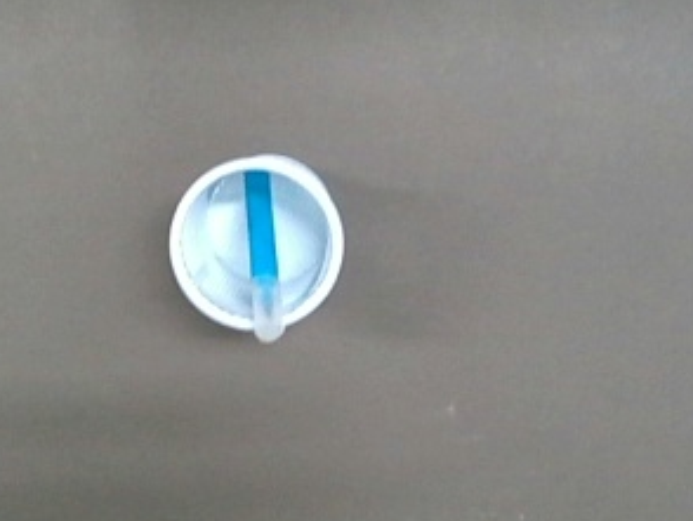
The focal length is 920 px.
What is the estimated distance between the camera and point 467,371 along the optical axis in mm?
587

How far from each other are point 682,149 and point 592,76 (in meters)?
0.071

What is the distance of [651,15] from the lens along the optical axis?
21.96 inches

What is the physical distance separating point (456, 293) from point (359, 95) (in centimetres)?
13.8

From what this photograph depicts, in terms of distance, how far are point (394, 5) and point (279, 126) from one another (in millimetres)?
101

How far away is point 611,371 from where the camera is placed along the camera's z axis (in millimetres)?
585

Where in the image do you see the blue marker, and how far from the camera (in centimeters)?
(260, 234), 51.0 centimeters

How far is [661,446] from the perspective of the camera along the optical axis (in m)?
0.591

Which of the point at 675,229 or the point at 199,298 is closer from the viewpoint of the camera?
the point at 199,298

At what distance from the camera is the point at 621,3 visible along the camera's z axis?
557 millimetres

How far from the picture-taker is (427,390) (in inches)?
23.18

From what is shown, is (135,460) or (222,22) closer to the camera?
(222,22)

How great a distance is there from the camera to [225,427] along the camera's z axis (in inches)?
23.39

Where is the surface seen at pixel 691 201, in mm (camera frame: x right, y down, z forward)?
(211, -36, 571)

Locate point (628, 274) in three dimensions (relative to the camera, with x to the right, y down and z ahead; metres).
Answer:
(0.175, 0.009, 0.577)

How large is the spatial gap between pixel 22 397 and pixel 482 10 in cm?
38.4

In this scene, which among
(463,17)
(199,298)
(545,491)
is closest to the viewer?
(199,298)

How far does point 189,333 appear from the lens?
58.7 centimetres
